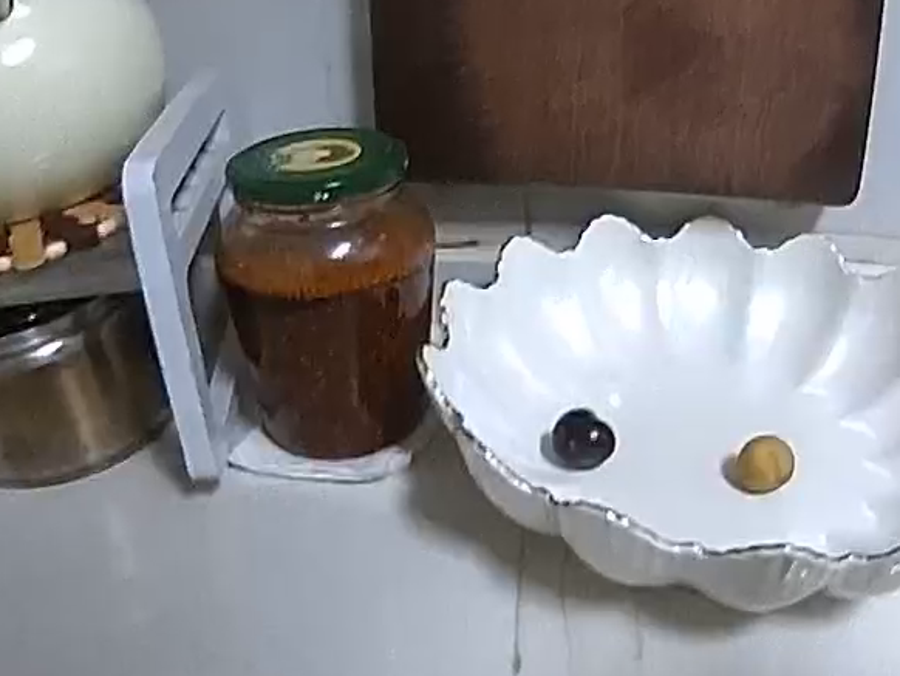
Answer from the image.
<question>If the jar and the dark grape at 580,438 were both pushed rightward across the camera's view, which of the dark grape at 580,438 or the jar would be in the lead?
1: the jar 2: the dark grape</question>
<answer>2</answer>
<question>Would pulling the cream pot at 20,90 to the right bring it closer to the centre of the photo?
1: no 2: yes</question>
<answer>2</answer>
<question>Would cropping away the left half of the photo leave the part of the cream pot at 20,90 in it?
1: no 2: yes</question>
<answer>1</answer>
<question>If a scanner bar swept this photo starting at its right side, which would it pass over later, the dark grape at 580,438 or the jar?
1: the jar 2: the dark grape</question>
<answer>1</answer>
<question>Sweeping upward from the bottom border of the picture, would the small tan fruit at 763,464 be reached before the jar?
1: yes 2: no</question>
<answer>1</answer>
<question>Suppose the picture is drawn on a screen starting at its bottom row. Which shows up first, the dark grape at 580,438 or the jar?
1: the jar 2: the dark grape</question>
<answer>2</answer>
